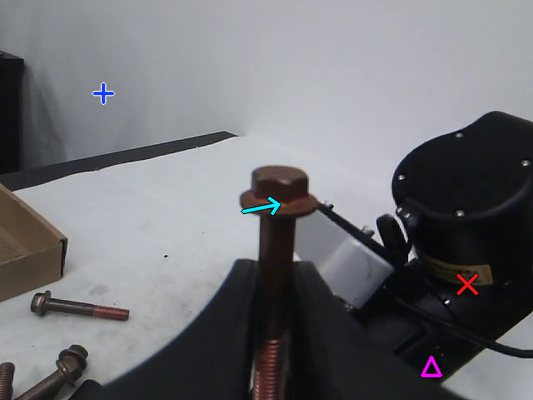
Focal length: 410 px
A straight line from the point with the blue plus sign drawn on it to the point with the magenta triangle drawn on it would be 1089 mm long.
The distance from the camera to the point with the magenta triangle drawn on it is 199 mm.
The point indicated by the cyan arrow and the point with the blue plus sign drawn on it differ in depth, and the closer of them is the point indicated by the cyan arrow.
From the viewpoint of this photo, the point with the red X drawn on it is 202 mm away.
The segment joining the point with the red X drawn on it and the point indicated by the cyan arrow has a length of 148 mm.
